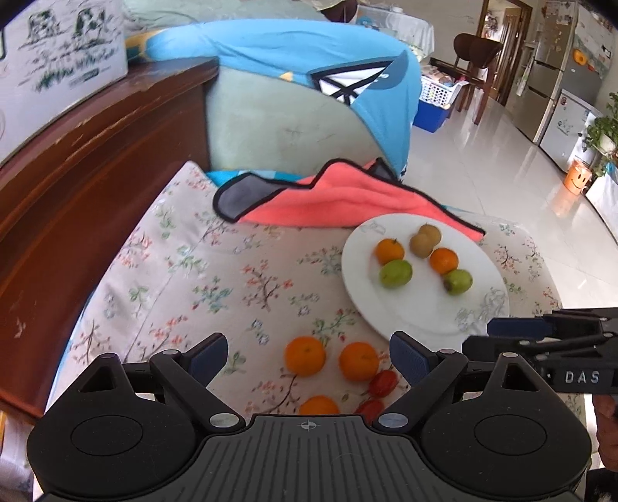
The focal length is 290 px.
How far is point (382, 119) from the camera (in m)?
0.354
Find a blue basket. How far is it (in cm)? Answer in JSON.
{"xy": [430, 117], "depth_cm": 148.2}
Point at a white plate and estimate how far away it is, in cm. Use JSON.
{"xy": [440, 319], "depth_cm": 27.0}
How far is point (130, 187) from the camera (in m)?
0.255
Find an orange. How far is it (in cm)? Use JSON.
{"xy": [305, 354], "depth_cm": 21.7}
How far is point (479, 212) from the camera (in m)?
1.027
